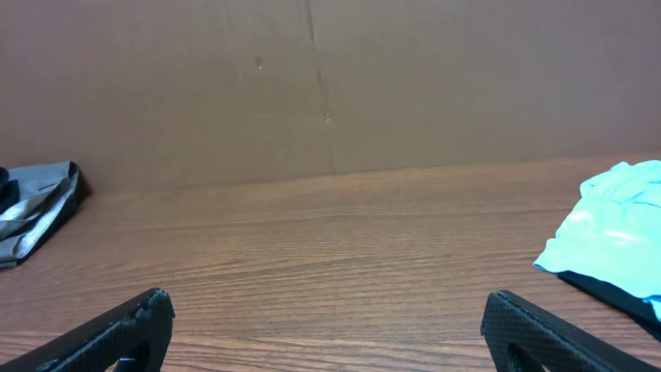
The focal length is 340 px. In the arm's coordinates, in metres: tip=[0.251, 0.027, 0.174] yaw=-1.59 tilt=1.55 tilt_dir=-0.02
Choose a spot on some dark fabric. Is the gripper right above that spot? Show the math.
Dark fabric: at (597, 288)
Going straight down, the gripper lands: below the picture
Error right in the picture ≈ 0.220 m
Error up in the picture ≈ 0.160 m
Picture right, in the arm's axes = (cos(yaw), sin(yaw)) = (cos(-1.59), sin(-1.59)) = (-0.019, -1.000)
Picture up, in the arm's axes = (-sin(yaw), cos(yaw)) = (1.000, -0.019)
Move = error right · picture right + error up · picture up = 0.220 · (-0.019, -1.000) + 0.160 · (1.000, -0.019) = (0.156, -0.223) m
Goal = tip + move = (0.251, 0.027) + (0.156, -0.223) = (0.407, -0.196) m
Length of the move = √(0.156² + (-0.223)²) = 0.272 m
Lined up (within 0.02 m)? 0.272 ≥ 0.02, so no
